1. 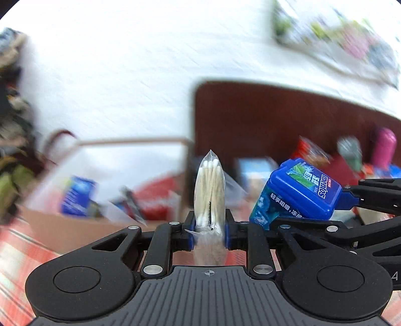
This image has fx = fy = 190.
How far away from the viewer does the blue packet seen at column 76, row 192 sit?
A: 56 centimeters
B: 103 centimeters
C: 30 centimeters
C
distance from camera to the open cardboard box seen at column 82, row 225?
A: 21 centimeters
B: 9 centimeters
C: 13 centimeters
A
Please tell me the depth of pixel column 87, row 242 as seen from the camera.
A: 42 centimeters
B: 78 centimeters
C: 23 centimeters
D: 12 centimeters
C
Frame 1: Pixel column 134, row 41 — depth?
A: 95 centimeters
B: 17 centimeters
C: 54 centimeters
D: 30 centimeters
D
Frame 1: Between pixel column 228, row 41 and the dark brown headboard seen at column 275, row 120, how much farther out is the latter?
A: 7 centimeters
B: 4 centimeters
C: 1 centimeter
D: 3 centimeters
A
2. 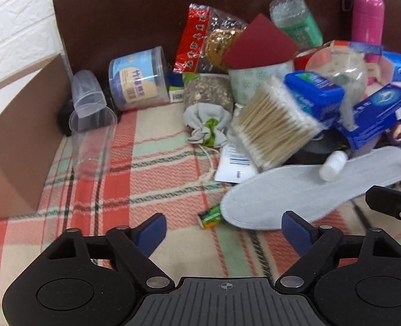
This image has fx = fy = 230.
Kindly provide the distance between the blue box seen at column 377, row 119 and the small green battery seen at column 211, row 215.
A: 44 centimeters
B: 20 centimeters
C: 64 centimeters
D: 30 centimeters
B
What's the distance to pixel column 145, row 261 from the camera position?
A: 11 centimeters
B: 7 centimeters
B
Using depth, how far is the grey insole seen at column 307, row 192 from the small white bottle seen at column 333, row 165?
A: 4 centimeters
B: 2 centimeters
A
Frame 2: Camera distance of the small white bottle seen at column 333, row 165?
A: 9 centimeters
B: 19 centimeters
B
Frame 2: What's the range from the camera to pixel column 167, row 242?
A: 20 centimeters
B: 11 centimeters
A
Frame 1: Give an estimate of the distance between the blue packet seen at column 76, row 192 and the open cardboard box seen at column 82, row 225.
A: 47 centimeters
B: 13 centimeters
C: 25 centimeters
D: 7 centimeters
B
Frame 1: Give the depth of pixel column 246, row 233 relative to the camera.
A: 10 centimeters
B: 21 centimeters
A
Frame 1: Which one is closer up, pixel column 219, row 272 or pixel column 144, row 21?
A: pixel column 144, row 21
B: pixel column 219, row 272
B
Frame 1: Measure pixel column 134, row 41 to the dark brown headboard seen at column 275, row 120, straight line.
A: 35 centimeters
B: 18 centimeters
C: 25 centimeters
A
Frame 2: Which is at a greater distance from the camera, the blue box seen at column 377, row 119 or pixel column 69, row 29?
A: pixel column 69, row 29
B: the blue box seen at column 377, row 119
A
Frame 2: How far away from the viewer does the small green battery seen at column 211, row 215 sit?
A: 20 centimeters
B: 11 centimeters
A
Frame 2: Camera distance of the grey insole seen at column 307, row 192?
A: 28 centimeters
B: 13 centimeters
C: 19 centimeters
C
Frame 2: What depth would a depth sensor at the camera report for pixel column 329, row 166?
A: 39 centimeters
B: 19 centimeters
B
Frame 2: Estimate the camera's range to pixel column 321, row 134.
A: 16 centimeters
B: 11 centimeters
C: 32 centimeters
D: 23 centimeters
D
